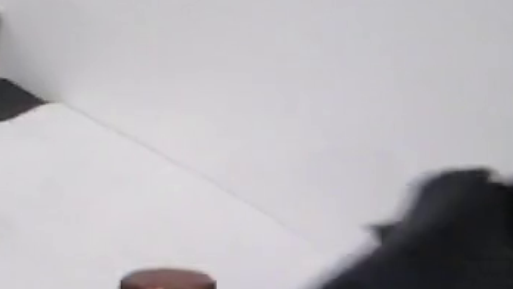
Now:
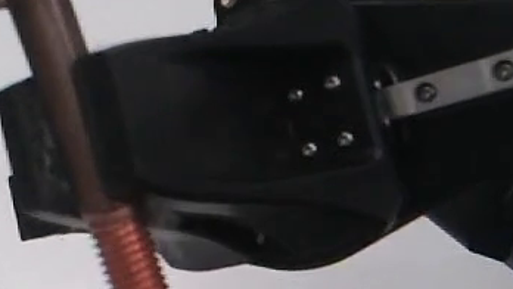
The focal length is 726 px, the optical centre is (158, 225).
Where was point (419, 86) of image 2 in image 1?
moved
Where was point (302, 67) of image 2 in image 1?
moved
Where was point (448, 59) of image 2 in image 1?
moved
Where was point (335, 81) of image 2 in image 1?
moved
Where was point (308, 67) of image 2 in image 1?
moved
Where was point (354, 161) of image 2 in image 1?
moved
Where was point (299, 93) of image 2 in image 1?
moved
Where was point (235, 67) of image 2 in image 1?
moved
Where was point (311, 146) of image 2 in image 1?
moved
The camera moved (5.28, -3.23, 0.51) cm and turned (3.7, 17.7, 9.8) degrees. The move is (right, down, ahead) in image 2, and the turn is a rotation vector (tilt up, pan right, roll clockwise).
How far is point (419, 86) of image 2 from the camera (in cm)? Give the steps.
Same point in image 1: it moved, so can't triangulate
Depth by eye ~ 16.4 cm
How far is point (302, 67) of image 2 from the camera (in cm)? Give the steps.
Same point in image 1: it moved, so can't triangulate
Depth by eye ~ 15.8 cm
